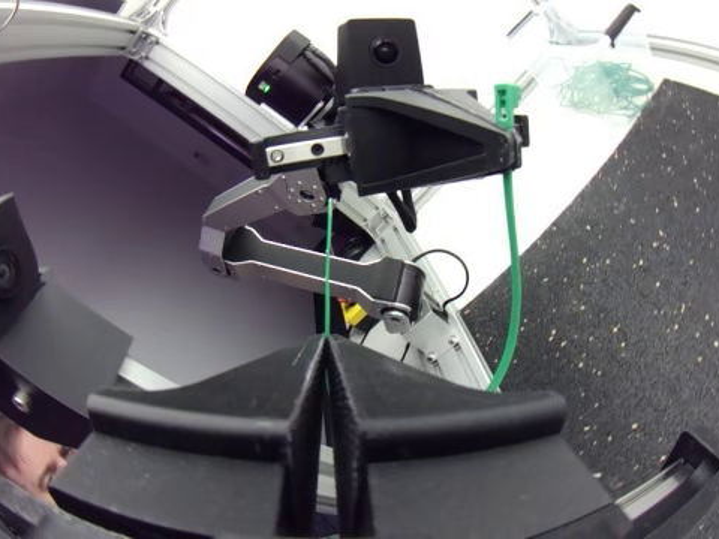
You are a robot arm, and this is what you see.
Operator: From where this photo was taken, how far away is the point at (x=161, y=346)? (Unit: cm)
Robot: 130.2
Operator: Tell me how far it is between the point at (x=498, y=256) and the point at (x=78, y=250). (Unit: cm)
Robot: 169.3
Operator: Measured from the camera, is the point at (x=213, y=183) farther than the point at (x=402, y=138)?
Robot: Yes
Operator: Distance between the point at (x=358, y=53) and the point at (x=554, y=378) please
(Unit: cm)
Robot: 38.5
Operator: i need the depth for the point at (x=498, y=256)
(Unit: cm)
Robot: 53.2
